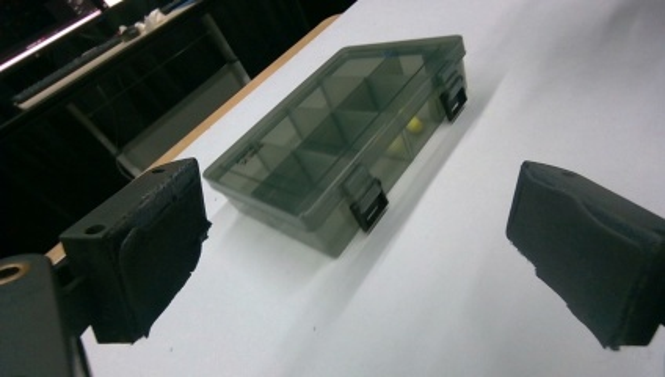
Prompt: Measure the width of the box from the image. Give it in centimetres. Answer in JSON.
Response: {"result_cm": 20.7}

